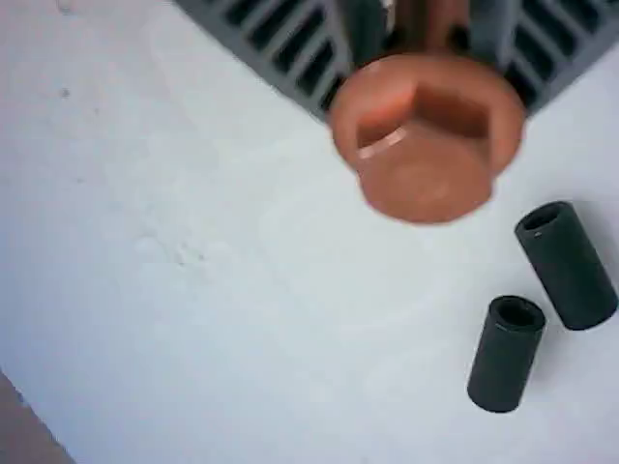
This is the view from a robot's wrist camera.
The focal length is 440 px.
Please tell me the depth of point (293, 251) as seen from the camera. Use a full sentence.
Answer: From the viewpoint of this photo, point (293, 251) is 24.8 centimeters away.
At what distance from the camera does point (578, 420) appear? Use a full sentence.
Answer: The distance from the camera to point (578, 420) is 24.9 centimeters.
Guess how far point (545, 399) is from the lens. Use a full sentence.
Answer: In camera coordinates, point (545, 399) has a depth of 24.9 centimeters.
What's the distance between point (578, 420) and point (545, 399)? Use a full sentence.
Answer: Point (578, 420) and point (545, 399) sit about 2.3 centimeters from each other.
